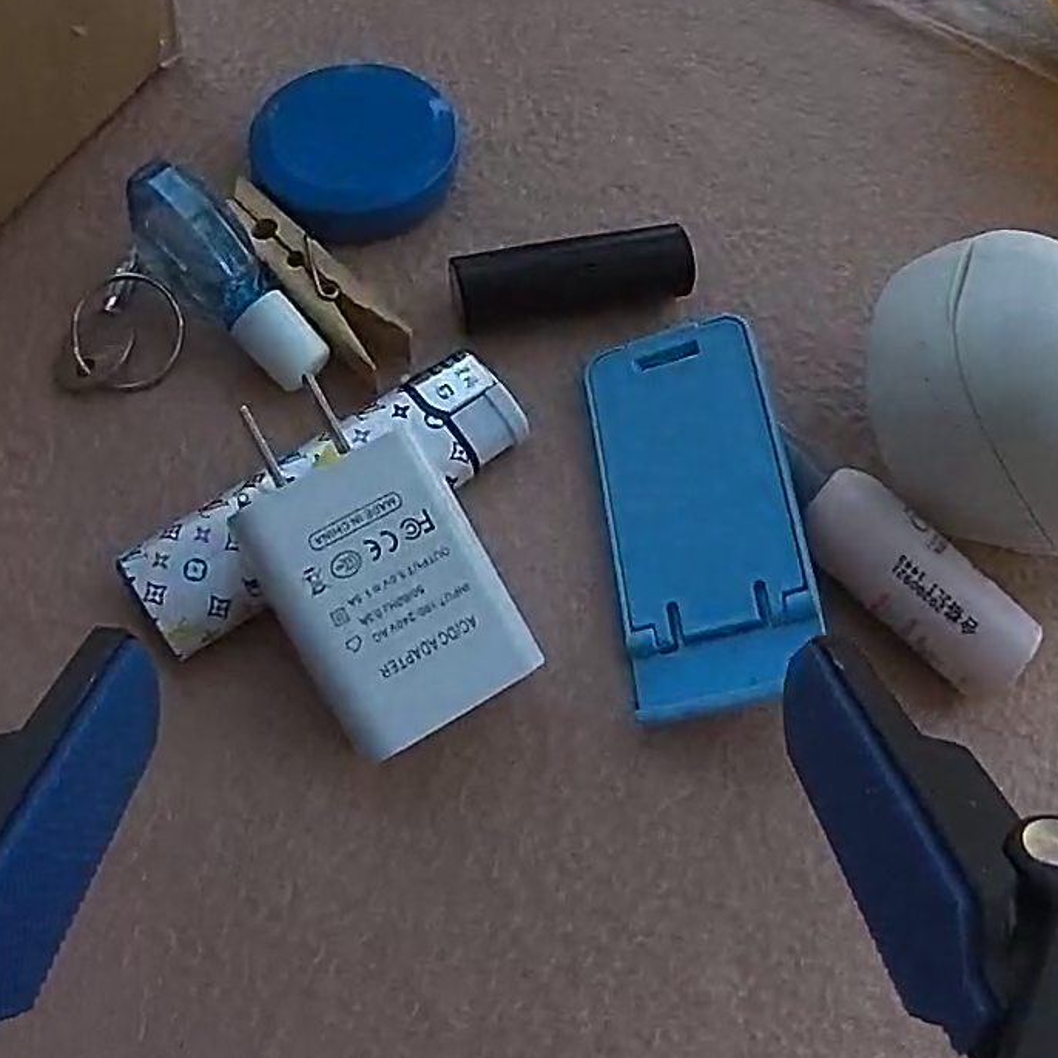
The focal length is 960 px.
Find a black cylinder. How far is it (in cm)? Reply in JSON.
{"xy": [572, 273], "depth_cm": 19.9}
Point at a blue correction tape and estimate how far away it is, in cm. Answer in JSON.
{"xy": [218, 266], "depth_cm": 18.3}
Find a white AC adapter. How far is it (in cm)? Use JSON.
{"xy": [387, 574], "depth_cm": 14.8}
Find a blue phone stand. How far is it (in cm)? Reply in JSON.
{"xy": [696, 512], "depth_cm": 17.4}
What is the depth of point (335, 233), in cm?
21.0
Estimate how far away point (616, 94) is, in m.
0.244
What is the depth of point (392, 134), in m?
0.216
